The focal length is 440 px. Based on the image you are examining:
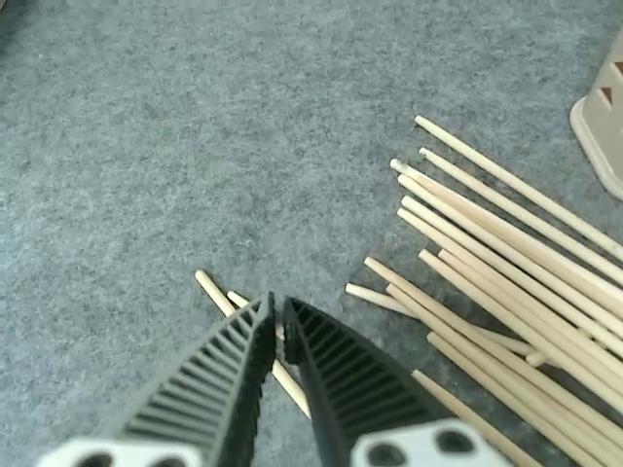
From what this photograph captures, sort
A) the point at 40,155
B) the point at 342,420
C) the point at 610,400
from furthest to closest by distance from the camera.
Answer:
1. the point at 40,155
2. the point at 610,400
3. the point at 342,420

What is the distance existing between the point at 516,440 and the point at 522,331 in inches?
1.73

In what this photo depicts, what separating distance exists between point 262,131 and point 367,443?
23.1 centimetres

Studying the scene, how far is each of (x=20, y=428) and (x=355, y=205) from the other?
20.4 cm

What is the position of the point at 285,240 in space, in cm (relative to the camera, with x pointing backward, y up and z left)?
(-23.9, -0.4, 1.3)

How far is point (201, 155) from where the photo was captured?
0.909ft

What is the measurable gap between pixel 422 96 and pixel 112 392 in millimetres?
238

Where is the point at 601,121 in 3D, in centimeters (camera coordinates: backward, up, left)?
(-21.9, 5.6, -14.5)

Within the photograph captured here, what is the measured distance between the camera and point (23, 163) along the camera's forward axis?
0.987ft

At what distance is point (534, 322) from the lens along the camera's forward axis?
18.9cm

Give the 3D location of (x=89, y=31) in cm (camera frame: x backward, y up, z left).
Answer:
(-35.8, 16.5, 17.9)

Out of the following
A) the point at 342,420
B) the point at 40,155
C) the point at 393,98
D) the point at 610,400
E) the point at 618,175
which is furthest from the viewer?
the point at 40,155

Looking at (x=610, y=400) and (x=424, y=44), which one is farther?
(x=424, y=44)

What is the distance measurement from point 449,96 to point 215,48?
0.559ft

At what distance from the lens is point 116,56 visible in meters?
0.336

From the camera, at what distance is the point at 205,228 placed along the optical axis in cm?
25.1

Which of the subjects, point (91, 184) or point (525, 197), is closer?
point (525, 197)

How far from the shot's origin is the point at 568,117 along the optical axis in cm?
24.5

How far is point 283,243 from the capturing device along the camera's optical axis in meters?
0.239

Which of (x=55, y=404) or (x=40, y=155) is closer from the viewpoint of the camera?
(x=55, y=404)

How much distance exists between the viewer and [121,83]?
32.2cm

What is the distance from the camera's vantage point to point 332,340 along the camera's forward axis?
111 millimetres

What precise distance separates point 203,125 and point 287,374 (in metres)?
0.171
